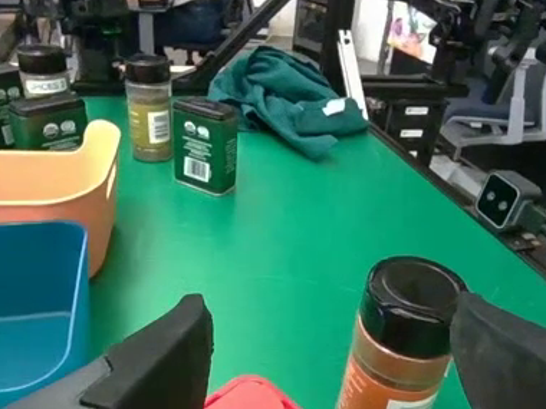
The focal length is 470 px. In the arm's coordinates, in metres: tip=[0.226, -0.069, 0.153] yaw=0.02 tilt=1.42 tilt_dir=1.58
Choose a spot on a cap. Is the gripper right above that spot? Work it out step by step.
Cap: pixel (415, 286)
Spot straight below the gripper: below the picture
Offset right in the picture ≈ 0.049 m
Offset up in the picture ≈ 0.079 m
Picture right, in the arm's axes = (cos(yaw), sin(yaw)) = (cos(0.02), sin(0.02)) = (1.000, 0.020)
Picture up, in the arm's axes = (-sin(yaw), cos(yaw)) = (-0.020, 1.000)
Move = offset right × picture right + offset up × picture up = 0.049 × (1.000, 0.020) + 0.079 × (-0.020, 1.000) = (0.047, 0.080) m
Target = tip + move = (0.226, -0.069) + (0.047, 0.080) = (0.273, 0.011) m
Distance to move = √(0.047² + 0.080²) = 0.093 m
Lined up (within 0.02 m)? 0.093 ≥ 0.02, so no
